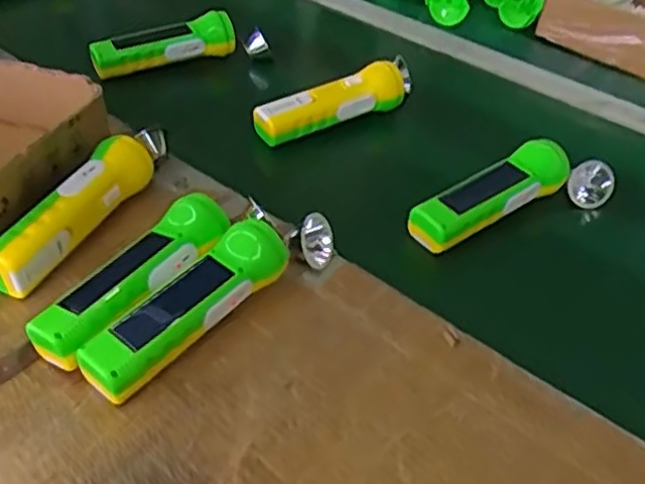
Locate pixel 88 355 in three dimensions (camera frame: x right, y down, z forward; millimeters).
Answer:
(-153, 74, 438)

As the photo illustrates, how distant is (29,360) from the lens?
46.5 centimetres

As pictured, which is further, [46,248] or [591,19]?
[591,19]

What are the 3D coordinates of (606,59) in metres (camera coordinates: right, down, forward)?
(0.366, -0.235, 0.889)

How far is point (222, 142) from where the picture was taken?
0.858 metres

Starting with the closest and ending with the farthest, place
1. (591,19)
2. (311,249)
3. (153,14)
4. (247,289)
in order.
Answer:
(247,289) → (311,249) → (591,19) → (153,14)

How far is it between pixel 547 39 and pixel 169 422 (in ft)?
2.408

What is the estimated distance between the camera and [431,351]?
1.622 feet

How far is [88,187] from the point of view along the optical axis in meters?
0.537

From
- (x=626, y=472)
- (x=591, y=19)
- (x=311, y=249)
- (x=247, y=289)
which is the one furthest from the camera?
(x=591, y=19)

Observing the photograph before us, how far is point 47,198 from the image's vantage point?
20.58 inches

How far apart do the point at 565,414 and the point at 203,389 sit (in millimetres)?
244

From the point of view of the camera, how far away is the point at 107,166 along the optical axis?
0.561m

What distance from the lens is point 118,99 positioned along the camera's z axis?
30.46 inches

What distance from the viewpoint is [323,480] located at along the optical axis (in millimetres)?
415

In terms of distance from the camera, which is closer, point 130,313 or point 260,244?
point 130,313

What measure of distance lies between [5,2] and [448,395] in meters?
0.818

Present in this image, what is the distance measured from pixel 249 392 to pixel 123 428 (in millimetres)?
85

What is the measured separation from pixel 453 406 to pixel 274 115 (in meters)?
0.351

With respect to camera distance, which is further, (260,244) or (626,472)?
(260,244)

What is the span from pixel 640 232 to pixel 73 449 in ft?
2.604

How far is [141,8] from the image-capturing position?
1.154m

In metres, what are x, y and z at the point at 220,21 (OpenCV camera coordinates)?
(-0.121, -0.261, 0.802)
